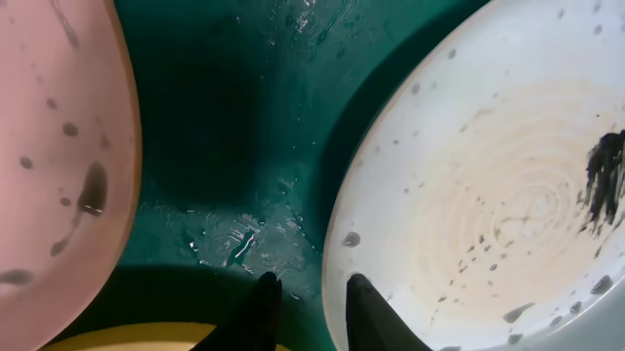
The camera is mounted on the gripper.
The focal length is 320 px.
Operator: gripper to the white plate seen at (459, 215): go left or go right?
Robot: Right.
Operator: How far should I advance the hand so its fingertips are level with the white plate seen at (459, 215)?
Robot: Approximately 3.6cm.
